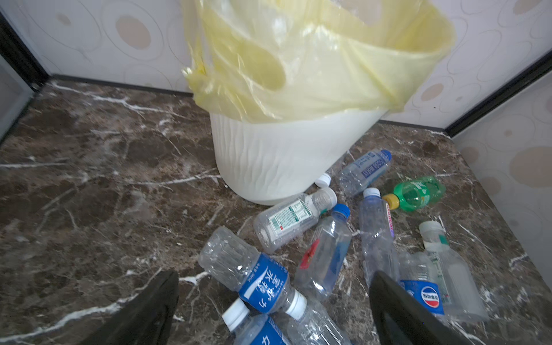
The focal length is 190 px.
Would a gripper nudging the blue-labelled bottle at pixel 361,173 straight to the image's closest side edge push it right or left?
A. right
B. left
A
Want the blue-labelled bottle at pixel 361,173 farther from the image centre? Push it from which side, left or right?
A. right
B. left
B
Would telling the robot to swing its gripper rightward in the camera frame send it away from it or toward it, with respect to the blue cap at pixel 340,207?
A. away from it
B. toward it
B
